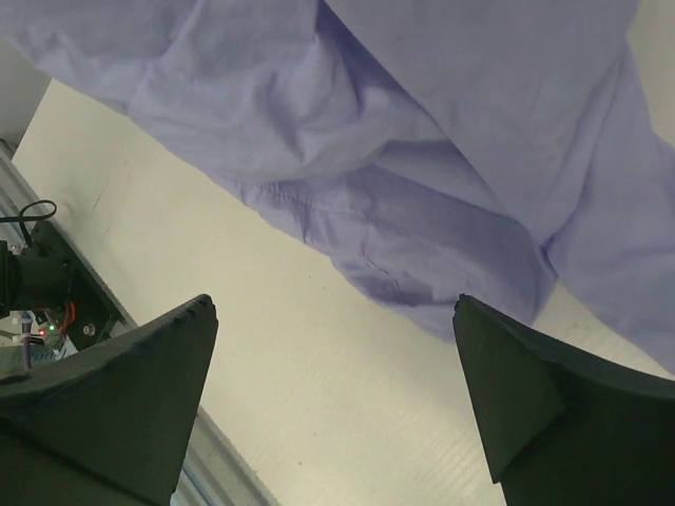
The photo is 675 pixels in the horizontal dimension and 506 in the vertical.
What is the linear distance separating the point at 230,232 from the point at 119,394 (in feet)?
1.047

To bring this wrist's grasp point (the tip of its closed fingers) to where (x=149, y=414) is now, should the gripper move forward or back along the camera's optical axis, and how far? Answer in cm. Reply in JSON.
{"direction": "back", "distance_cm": 5.3}

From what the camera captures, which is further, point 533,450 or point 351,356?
point 351,356

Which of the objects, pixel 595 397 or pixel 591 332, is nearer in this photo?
pixel 595 397

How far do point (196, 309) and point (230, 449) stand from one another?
0.291 metres

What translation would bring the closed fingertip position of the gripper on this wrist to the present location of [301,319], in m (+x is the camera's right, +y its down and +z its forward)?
(-0.031, 0.037, 0.201)

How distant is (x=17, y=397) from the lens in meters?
0.058

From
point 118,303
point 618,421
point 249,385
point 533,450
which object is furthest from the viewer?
point 118,303

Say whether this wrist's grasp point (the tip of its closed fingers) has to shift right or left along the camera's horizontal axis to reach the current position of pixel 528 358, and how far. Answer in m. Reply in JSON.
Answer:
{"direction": "right", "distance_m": 0.044}

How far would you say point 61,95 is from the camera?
0.543m

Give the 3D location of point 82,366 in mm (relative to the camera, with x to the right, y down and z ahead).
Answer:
(-52, 22, 82)

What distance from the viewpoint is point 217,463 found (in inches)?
14.68

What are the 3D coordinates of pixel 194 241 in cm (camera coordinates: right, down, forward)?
(-14.5, -1.4, 41.2)

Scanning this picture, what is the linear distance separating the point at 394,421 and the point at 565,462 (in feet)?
0.799

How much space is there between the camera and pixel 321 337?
340 millimetres

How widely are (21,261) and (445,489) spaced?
1.553ft

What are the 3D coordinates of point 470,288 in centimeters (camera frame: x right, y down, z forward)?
(8.5, 2.1, 26.6)

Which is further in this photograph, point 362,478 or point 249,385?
point 249,385

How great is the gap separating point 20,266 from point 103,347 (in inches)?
17.51

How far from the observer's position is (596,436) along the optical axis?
0.069 metres

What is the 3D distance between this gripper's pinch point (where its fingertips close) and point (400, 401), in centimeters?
18.7

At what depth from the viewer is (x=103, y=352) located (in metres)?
0.091

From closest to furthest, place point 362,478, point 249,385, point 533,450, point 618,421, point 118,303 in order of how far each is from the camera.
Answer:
point 618,421 → point 533,450 → point 362,478 → point 249,385 → point 118,303

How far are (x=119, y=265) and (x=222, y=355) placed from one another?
17.7 cm

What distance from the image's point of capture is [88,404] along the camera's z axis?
73 mm

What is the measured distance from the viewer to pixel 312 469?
331 mm

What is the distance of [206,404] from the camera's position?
0.385m
